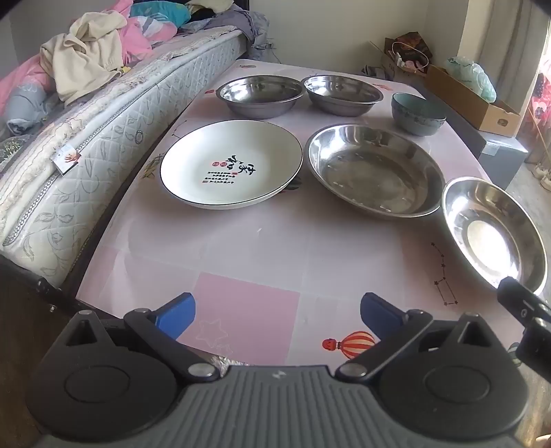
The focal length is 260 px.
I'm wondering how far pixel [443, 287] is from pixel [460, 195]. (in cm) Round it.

Roughly 15 centimetres in a straight line.

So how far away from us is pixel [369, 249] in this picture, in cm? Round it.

It's 26 centimetres away.

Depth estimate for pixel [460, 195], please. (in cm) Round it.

That's 29 centimetres.

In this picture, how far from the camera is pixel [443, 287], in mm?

Depth: 232 millimetres.

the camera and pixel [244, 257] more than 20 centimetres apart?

Yes.

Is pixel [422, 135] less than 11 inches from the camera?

No.

